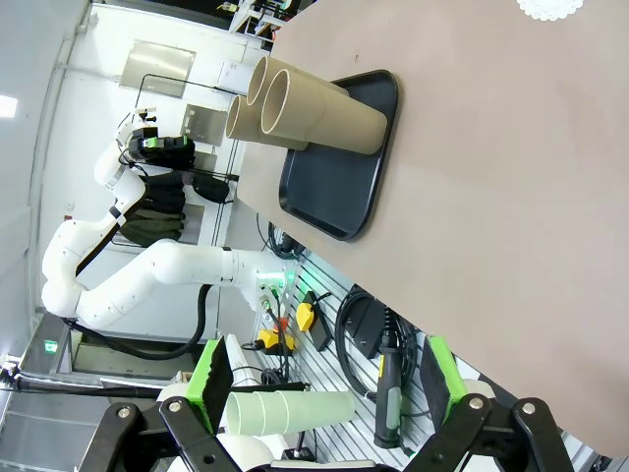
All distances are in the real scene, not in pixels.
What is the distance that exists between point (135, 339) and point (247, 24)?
13.247 feet

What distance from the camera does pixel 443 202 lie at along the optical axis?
375 mm

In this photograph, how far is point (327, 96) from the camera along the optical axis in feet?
1.37

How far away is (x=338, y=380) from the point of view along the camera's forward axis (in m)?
0.76

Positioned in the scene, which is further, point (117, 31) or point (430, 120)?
point (117, 31)

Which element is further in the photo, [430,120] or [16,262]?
[16,262]

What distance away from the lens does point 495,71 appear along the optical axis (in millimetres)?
317

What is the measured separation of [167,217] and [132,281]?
3.24 metres

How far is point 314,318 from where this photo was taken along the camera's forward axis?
852 millimetres

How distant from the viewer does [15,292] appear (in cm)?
283.8

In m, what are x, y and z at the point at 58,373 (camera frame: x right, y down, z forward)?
(-2.831, 1.368, 2.993)

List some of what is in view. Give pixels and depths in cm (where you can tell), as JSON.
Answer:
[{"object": "coaster", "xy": [550, 9]}, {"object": "tray", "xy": [339, 167], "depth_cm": 57.3}]

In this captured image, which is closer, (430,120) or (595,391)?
(595,391)

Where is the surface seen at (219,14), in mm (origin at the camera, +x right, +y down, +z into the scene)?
(-1184, -2826, 3557)

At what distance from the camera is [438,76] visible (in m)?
0.39

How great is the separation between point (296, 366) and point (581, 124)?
86.9 cm

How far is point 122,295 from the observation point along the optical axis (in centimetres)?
82.3

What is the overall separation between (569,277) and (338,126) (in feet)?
1.05
